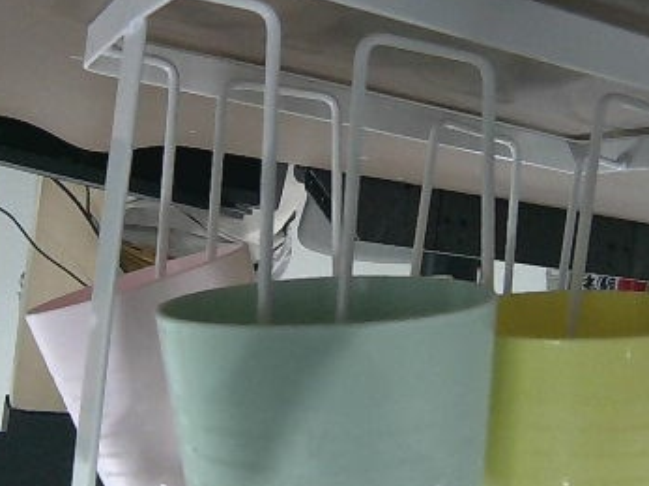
range to the spot at pixel (580, 45)	22 cm
camera range to the spot at pixel (352, 236)	22 cm
depth reading for the spot at pixel (152, 449)	26 cm
closer to viewer the spot at pixel (19, 477) vs the spot at pixel (567, 314)	The spot at pixel (567, 314)
line length the spot at pixel (152, 449) to the spot at pixel (436, 354)	12 cm
the spot at pixel (436, 354) compared to the spot at pixel (576, 64), nearer	The spot at pixel (436, 354)
